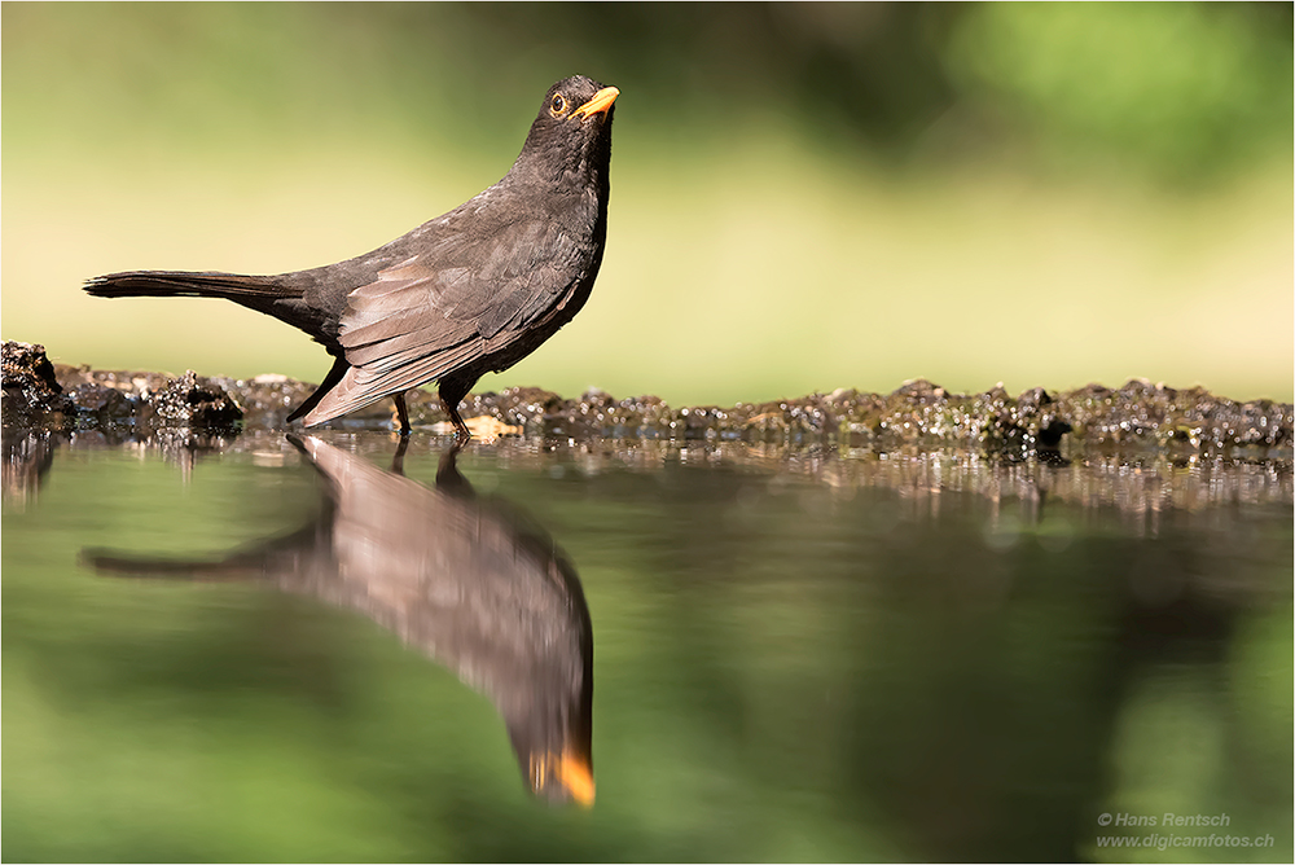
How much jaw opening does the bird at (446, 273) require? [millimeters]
94 millimetres.
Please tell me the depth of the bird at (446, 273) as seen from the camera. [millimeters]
793 millimetres.
